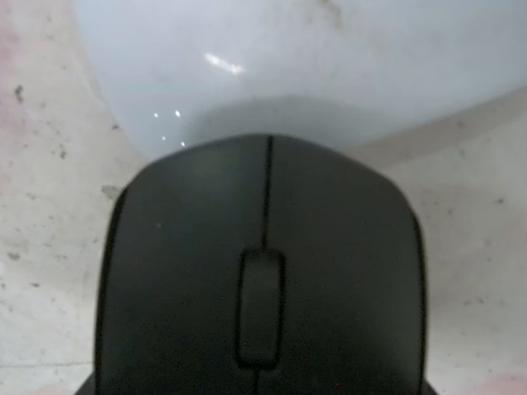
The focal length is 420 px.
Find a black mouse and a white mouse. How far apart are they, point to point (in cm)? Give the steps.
Black mouse: pixel (261, 346), depth ≈ 6.5 cm
White mouse: pixel (228, 37), depth ≈ 7.3 cm
Difference in the image plane ≈ 4.7 cm
Depth difference = 7.3 - 6.5 = 0.8 cm
Total distance = sqrt(difference in the image plane^2 + depth difference^2) = sqrt(4.7^2 + 0.8^2) = 4.8 cm
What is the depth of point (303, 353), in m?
0.065
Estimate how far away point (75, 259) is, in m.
0.114
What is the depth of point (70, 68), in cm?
10.1
